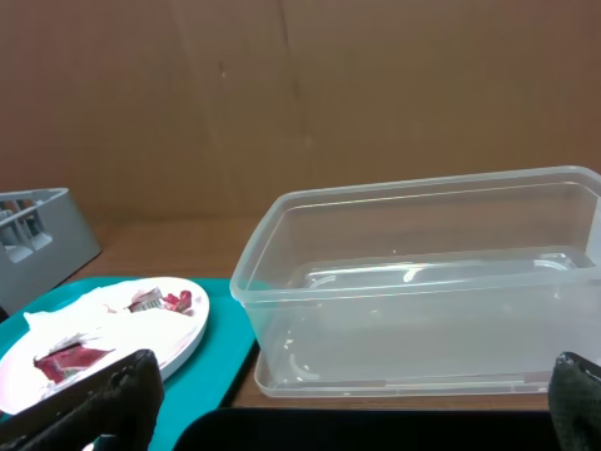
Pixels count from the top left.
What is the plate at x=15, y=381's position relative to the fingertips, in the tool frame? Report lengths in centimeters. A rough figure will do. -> left by 30cm, down by 20cm, forward by 19cm
